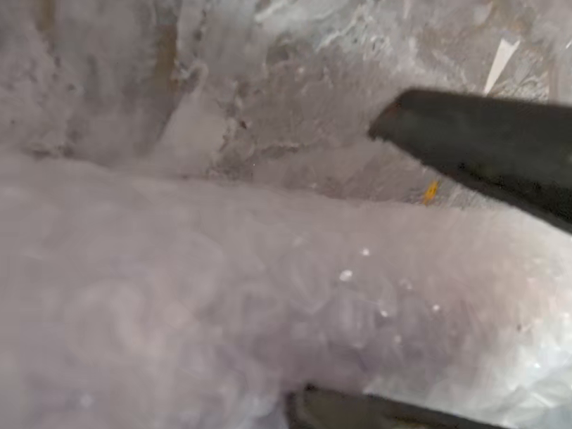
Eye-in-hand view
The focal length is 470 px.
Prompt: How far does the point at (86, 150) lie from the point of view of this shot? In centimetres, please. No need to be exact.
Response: Approximately 9 cm

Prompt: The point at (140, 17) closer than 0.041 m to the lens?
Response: No

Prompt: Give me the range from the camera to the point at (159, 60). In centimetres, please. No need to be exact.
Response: Approximately 9 cm

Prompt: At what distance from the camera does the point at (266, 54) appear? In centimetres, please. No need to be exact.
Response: Approximately 10 cm

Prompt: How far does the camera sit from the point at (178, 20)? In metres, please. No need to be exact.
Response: Approximately 0.09 m

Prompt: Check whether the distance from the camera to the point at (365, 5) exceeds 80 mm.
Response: Yes

